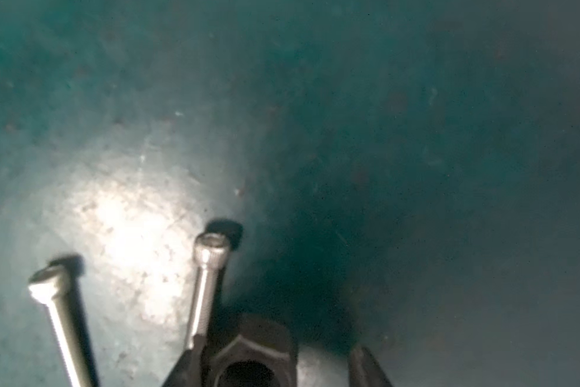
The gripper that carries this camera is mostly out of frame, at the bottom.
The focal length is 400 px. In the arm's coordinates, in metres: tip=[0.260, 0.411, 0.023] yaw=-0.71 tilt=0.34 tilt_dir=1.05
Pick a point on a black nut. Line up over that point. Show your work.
Black nut: at (250, 370)
Where the gripper would land: (266, 373)
Offset right in the picture ~ -0.004 m
Offset up in the picture ~ -0.002 m
Picture right, in the arm's axes = (cos(yaw), sin(yaw)) = (cos(-0.71), sin(-0.71)) = (0.758, -0.652)
Picture up, in the arm's axes = (-sin(yaw), cos(yaw)) = (0.652, 0.758)
Move = offset right * picture right + offset up * picture up = -0.004 * (0.758, -0.652) + (-0.002) * (0.652, 0.758) = (-0.004, 0.001) m
New position = tip + move = (0.260, 0.411) + (-0.004, 0.001) = (0.256, 0.412) m
Distance to move = sqrt((-0.004)**2 + 0.001**2) = 0.004 m
Lined up before moving (within 0.02 m)? 0.004 < 0.02, so yes
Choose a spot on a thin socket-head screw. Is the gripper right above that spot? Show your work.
Thin socket-head screw: at (50, 284)
Where the gripper would land: (266, 373)
Offset right in the picture ~ -0.052 m
Offset up in the picture ~ 0.019 m
Picture right, in the arm's axes = (cos(yaw), sin(yaw)) = (cos(-0.71), sin(-0.71)) = (0.758, -0.652)
Picture up, in the arm's axes = (-sin(yaw), cos(yaw)) = (0.652, 0.758)
Move = offset right * picture right + offset up * picture up = -0.052 * (0.758, -0.652) + 0.019 * (0.652, 0.758) = (-0.027, 0.048) m
New position = tip + move = (0.260, 0.411) + (-0.027, 0.048) = (0.233, 0.459) m
Distance to move = sqrt((-0.027)**2 + 0.048**2) = 0.055 m
Lined up (within 0.02 m)? 0.055 >= 0.02, so no
